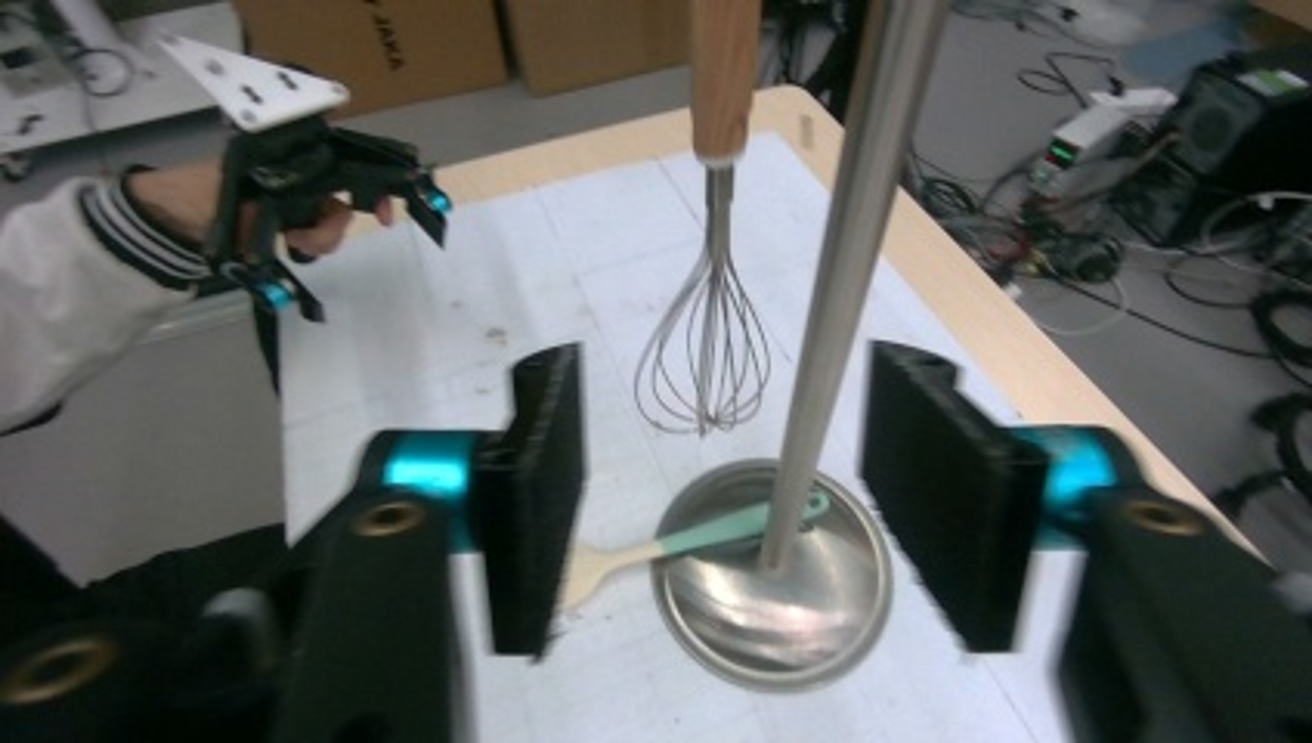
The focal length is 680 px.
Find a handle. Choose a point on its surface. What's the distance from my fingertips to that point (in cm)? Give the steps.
Where the fingertips would meet: at (710, 409), depth ≈ 11.2 cm
Handle: at (716, 75), depth ≈ 14.0 cm
Ahead = object depth - fingertip depth = 14.0 - 11.2 = 2.8 cm
Right of the fingertips ≈ 0.4 cm
Down from the fingertips ≈ -6.8 cm
Distance = sqrt(ahead^2 + right^2 + down^2) = sqrt(2.8^2 + 0.4^2 + (-6.8)^2) = 7.4 cm
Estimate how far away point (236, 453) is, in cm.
123.6
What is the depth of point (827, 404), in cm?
27.3
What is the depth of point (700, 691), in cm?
37.6
